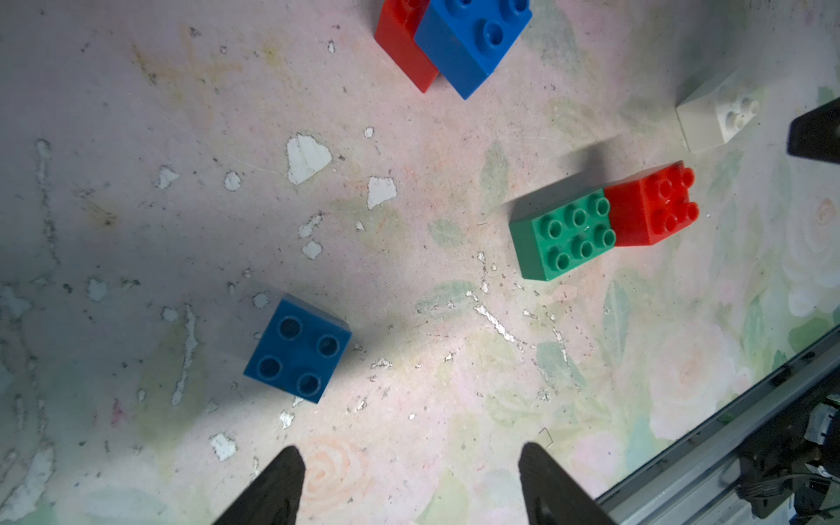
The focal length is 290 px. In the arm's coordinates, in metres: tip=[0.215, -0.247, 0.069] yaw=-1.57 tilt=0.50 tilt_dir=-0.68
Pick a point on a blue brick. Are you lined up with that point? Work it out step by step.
Blue brick: pixel (304, 340)
Spot straight below the gripper: (375, 379)
Offset right in the picture ≈ -0.032 m
Offset up in the picture ≈ 0.026 m
Picture right, in the arm's axes = (cos(yaw), sin(yaw)) = (cos(-1.57), sin(-1.57)) = (0.001, -1.000)
Picture up, in the arm's axes = (-sin(yaw), cos(yaw)) = (1.000, 0.001)
Move = offset right × picture right + offset up × picture up = -0.032 × (0.001, -1.000) + 0.026 × (1.000, 0.001) = (0.026, 0.032) m
Goal = tip + move = (0.215, -0.247) + (0.026, 0.032) = (0.241, -0.215) m
Distance to move = √(0.026² + 0.032²) = 0.041 m
Lined up (within 0.02 m)? 0.041 ≥ 0.02, so no
